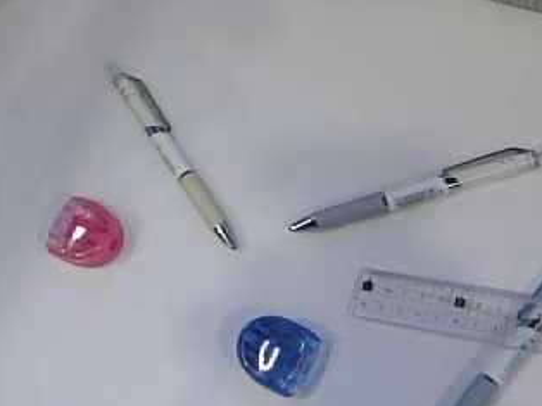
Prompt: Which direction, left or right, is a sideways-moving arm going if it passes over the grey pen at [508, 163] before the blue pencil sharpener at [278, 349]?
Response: left

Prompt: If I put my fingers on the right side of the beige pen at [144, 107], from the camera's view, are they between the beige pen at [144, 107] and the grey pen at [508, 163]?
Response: yes

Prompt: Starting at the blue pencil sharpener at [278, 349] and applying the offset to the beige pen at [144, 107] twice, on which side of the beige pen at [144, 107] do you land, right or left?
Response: left

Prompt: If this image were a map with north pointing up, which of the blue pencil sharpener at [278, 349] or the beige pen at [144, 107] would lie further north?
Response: the beige pen

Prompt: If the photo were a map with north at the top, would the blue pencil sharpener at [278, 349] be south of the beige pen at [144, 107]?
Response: yes

